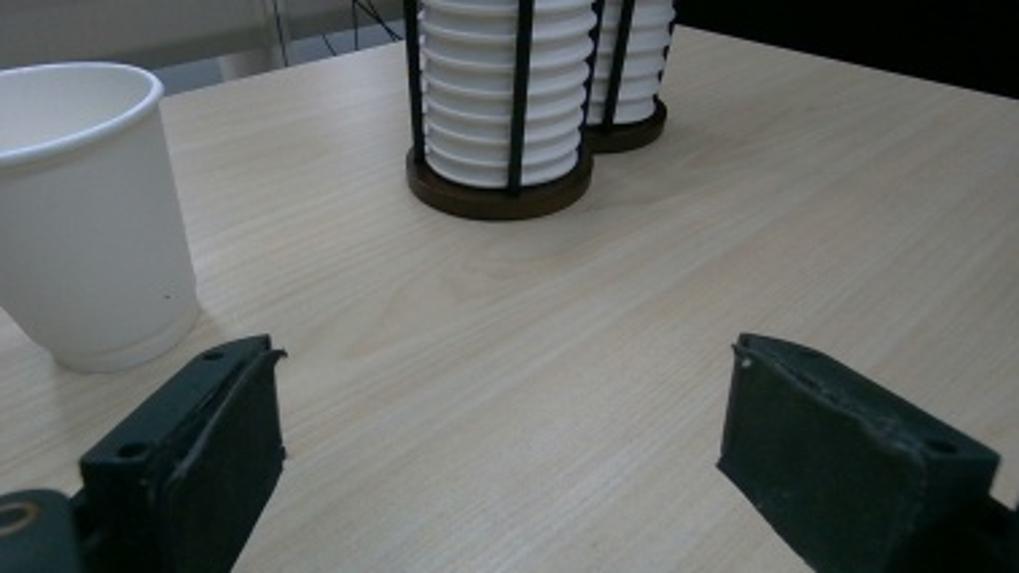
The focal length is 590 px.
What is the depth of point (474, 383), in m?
0.218
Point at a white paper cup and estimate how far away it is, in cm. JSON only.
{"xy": [30, 168], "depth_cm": 16.3}
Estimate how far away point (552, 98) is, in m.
0.281
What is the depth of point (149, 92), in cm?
20.6
